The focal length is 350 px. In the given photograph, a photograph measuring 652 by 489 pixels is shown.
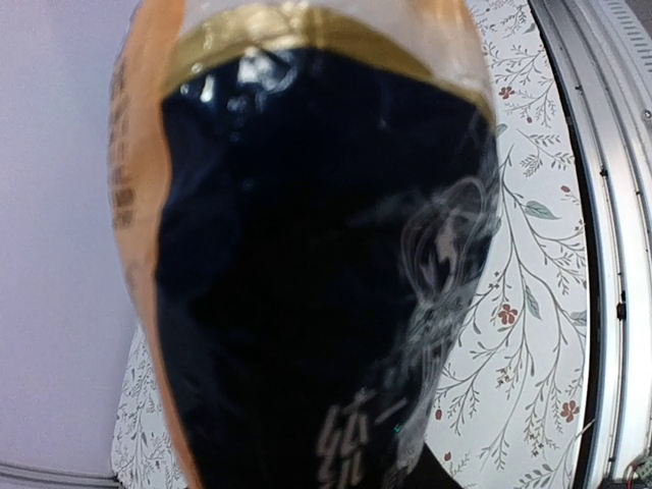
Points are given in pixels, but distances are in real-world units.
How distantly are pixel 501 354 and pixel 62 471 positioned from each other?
0.765 metres

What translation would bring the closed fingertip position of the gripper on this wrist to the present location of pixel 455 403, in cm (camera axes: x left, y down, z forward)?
(-10.5, 7.8, 14.7)

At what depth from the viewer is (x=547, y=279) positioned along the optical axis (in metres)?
0.234

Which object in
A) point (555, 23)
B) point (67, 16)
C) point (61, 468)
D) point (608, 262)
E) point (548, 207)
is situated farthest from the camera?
point (67, 16)

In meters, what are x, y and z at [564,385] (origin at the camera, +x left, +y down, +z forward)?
(-0.176, 0.106, 0.195)

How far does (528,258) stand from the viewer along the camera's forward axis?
25.0cm

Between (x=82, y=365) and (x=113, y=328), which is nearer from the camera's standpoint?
(x=82, y=365)

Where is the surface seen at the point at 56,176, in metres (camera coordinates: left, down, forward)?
(0.501, -0.119, 0.513)

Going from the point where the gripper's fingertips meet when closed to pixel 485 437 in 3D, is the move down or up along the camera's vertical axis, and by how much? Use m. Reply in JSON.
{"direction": "down", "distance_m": 0.098}

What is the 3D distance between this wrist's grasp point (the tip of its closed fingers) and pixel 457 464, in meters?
0.202

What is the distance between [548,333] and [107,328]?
0.700 m

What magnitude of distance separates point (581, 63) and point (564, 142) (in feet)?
0.369

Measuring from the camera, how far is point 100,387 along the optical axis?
0.545 m

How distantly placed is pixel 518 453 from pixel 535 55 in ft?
1.312

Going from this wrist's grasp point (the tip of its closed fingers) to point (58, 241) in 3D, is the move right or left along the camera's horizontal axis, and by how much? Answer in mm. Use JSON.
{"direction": "left", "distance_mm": 489}

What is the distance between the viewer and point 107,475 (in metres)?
0.507

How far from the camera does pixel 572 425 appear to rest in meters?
0.180

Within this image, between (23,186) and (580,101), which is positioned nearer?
(580,101)

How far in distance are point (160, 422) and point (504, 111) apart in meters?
0.625

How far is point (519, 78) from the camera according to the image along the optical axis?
1.028 ft

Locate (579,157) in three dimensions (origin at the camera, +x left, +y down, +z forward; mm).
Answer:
(-232, -75, 250)

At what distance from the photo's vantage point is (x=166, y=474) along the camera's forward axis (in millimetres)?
400

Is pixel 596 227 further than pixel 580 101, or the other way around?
pixel 580 101

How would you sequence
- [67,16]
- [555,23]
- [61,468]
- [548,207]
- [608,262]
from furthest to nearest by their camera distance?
[67,16], [61,468], [555,23], [548,207], [608,262]

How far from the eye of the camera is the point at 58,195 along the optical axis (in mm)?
518

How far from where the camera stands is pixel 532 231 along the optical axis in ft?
0.838

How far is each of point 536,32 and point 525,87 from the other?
4.02 inches
